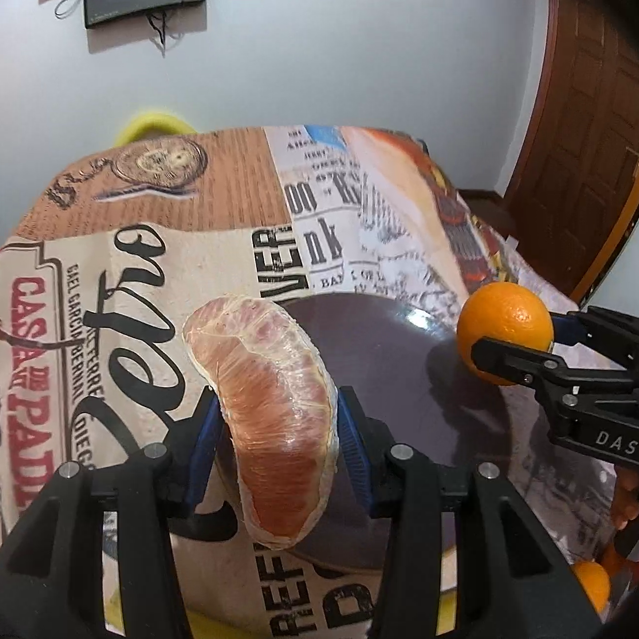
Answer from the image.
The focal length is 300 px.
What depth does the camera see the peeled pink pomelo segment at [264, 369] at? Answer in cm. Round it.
It's 11 cm away.

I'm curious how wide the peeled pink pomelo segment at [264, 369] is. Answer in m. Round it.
About 0.04 m, judging by the image.

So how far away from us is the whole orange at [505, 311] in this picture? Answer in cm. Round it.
Close to 12 cm.

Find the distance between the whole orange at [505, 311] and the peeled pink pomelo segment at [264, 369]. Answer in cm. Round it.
About 12 cm.

